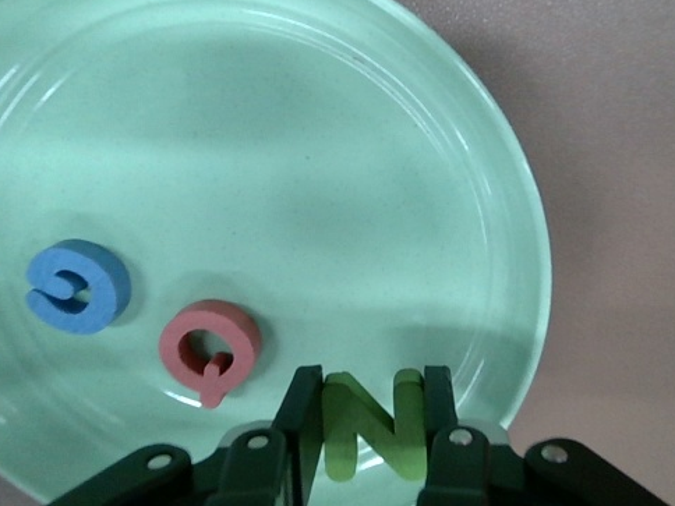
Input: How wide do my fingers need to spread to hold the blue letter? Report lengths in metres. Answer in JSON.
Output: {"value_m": 0.031}
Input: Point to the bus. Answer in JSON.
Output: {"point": null}
